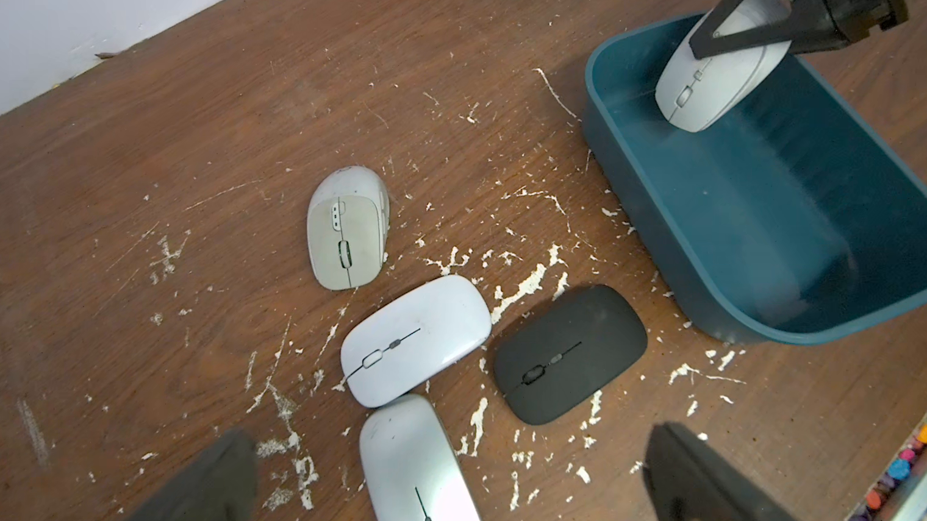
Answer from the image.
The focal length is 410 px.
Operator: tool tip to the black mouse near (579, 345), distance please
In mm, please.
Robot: 206
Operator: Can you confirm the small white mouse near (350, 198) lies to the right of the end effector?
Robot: no
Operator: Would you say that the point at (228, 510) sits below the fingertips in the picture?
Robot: yes
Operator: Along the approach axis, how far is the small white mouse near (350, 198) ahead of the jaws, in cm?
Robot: 22.9
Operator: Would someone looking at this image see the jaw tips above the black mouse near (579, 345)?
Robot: no
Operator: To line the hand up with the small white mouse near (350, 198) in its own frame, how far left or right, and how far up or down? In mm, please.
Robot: left 71; down 46
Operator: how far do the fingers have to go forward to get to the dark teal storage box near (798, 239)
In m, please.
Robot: 0.215
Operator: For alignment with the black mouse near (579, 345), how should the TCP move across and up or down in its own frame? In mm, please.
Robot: right 92; down 111
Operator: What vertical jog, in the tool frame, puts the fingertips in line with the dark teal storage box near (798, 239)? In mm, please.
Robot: down 73
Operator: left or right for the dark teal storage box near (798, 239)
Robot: right
